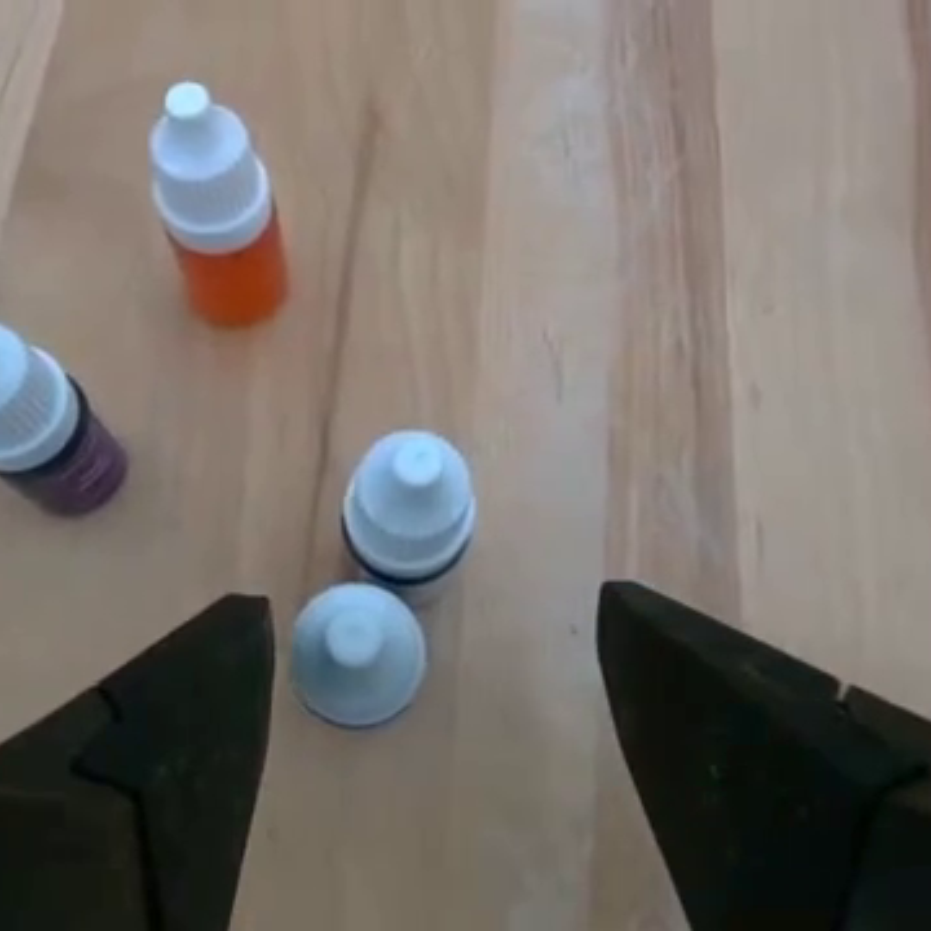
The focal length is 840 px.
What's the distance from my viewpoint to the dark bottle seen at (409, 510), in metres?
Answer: 0.104 metres
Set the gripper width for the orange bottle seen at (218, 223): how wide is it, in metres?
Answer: 0.017 metres
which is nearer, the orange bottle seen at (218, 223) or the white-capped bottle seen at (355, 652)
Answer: The white-capped bottle
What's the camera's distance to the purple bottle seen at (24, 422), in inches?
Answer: 4.5 inches
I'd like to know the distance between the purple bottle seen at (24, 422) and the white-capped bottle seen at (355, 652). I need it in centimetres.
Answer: 5.5 centimetres
